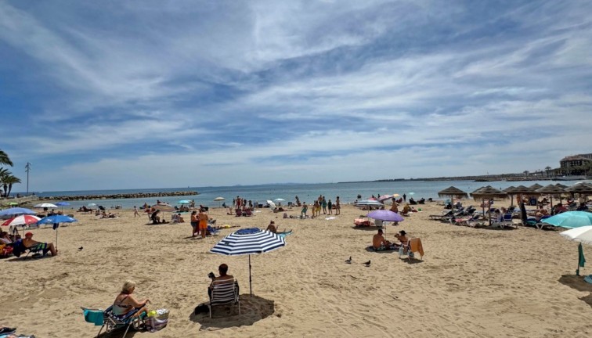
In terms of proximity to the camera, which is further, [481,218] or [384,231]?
[481,218]

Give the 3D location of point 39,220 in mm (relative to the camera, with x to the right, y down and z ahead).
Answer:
(-9192, 1838, 11273)

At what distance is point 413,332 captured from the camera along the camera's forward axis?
509 centimetres

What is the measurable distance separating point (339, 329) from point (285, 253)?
18.8 feet

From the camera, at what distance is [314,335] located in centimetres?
508

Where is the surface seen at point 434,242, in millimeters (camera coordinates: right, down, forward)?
(5427, 2859, 12281)

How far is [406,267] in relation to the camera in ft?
28.8

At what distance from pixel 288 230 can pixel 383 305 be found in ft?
34.9

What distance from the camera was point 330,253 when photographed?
35.1 feet

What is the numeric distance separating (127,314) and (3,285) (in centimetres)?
540

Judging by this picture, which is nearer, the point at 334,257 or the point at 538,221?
the point at 334,257

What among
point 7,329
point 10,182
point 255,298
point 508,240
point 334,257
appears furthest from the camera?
point 10,182

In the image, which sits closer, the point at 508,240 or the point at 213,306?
the point at 213,306

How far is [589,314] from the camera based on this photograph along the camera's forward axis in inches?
217

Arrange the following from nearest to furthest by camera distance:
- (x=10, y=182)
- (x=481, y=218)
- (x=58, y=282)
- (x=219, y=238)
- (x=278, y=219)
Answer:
(x=58, y=282) < (x=219, y=238) < (x=481, y=218) < (x=278, y=219) < (x=10, y=182)

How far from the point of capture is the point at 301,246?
1206 cm

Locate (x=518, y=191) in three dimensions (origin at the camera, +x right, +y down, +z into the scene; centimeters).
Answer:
(1369, 137, 1933)

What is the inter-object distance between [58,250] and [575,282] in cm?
1613

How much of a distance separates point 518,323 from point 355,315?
2683 millimetres

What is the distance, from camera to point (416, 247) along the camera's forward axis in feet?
31.0

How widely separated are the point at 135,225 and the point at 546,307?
20.9 metres

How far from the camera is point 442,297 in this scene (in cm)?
645

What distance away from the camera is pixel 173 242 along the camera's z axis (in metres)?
13.6
